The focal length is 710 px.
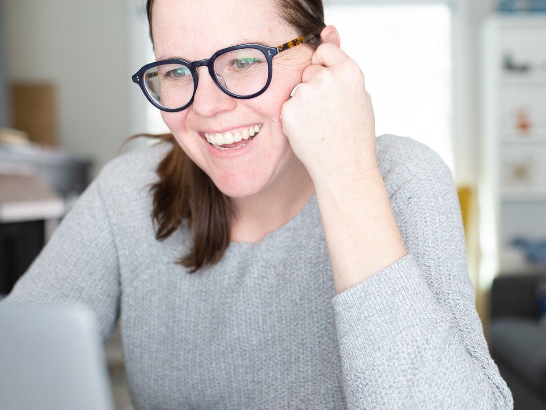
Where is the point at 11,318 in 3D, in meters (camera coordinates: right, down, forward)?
(-0.14, 0.06, 0.39)

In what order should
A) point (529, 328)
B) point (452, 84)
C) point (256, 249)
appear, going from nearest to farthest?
point (256, 249), point (529, 328), point (452, 84)

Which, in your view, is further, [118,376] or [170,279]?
[118,376]

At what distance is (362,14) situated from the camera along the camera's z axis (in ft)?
17.0

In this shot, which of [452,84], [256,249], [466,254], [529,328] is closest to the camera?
[466,254]

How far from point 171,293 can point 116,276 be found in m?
0.11

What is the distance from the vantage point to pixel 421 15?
514 cm

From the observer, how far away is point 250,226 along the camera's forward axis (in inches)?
43.7

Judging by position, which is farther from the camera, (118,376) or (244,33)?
(118,376)

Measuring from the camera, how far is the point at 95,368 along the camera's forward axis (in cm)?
39

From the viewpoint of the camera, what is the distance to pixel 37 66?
17.4ft

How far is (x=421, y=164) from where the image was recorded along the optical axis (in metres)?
1.00

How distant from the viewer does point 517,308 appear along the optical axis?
341 centimetres

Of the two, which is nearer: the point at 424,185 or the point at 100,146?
the point at 424,185

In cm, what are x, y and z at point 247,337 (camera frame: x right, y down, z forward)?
(-4, 20, 105)

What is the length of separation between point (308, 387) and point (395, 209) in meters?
0.29

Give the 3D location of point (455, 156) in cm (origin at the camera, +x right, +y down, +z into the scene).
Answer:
(134, -35, 510)

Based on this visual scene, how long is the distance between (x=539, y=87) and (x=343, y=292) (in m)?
4.40

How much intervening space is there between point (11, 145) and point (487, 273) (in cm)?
322

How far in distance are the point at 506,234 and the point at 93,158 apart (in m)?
3.05

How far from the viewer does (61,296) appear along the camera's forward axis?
106 cm

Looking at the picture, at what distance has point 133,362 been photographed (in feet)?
3.65

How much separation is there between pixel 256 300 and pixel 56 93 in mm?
4600
